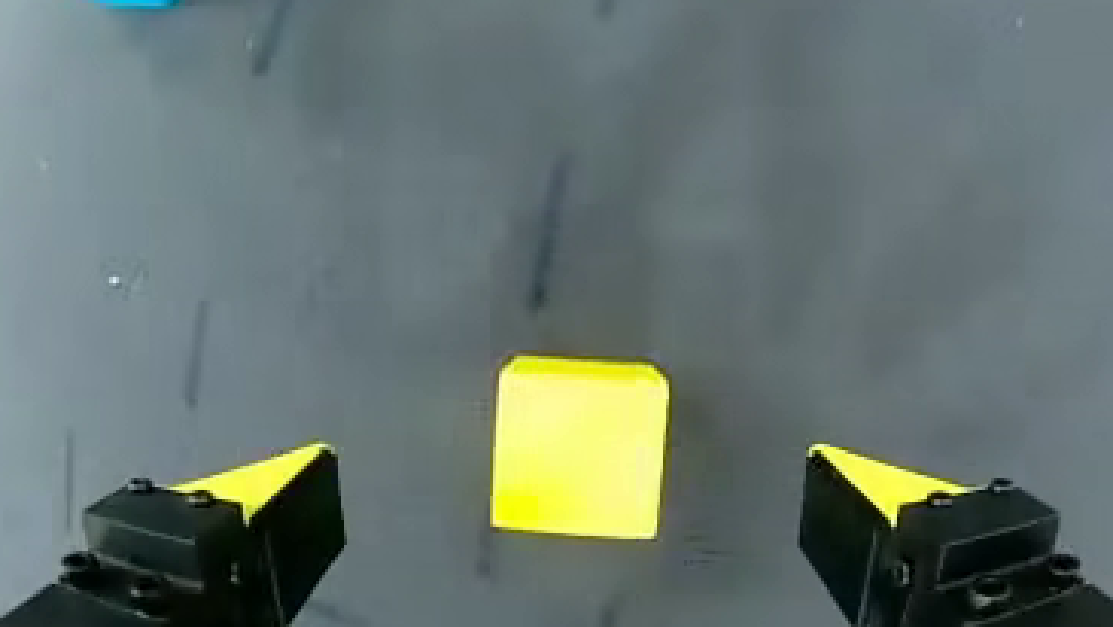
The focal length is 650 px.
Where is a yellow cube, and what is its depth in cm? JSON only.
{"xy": [579, 421], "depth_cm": 10.7}
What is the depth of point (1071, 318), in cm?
13.6
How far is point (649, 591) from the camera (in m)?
0.132
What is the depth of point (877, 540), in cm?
7.5
